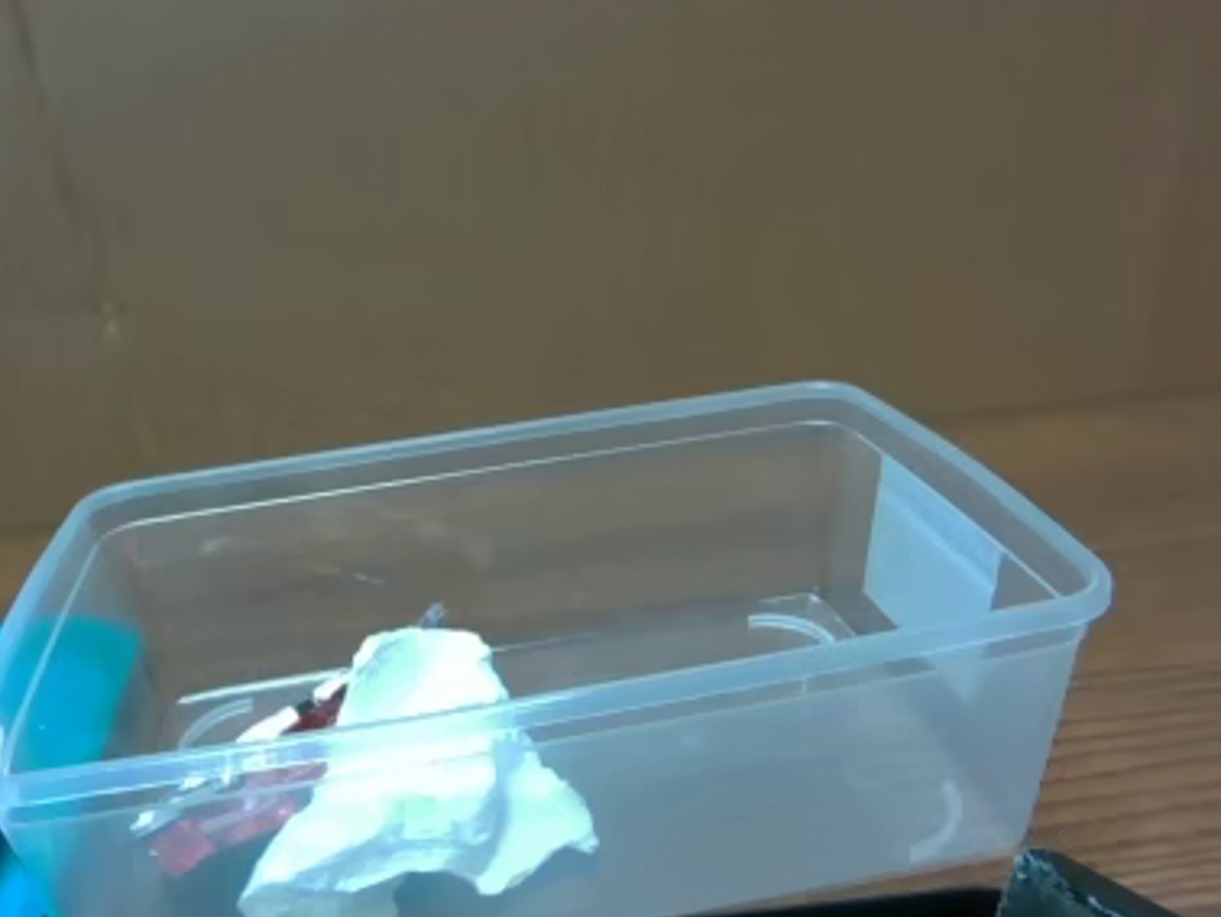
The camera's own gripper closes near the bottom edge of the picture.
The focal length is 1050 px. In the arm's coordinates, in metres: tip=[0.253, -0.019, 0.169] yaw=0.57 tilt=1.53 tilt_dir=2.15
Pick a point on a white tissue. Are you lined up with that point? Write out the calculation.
White tissue: at (455, 808)
Spot straight below the gripper: below the image
Gap right in the image ~ -0.023 m
Gap up in the image ~ 0.151 m
Image right, in the arm's axes = (cos(yaw), sin(yaw)) = (cos(0.57), sin(0.57)) = (0.842, 0.540)
Image up, in the arm's axes = (-sin(yaw), cos(yaw)) = (-0.540, 0.842)
Move = gap right * image right + gap up * image up = -0.023 * (0.842, 0.540) + 0.151 * (-0.540, 0.842) = (-0.101, 0.115) m
Target = tip + move = (0.253, -0.019) + (-0.101, 0.115) = (0.152, 0.096) m
Distance to move = sqrt((-0.101)**2 + 0.115**2) = 0.153 m
Lined up (within 0.02 m)? 0.153 >= 0.02, so no
